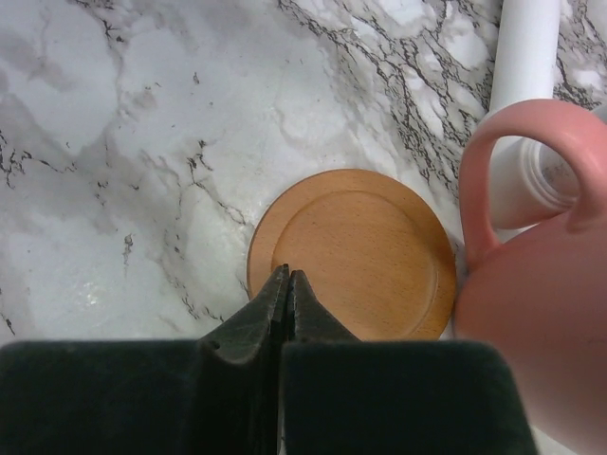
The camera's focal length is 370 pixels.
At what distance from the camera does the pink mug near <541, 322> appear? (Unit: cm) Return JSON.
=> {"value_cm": 9.8}
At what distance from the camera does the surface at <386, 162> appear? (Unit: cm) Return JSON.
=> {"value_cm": 17.6}
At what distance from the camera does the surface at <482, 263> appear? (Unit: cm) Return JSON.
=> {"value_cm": 14.0}
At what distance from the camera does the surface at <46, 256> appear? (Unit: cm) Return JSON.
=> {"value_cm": 15.2}
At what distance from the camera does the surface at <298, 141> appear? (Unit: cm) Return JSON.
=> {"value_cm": 17.4}
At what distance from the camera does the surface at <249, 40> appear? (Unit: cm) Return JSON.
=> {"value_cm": 18.2}
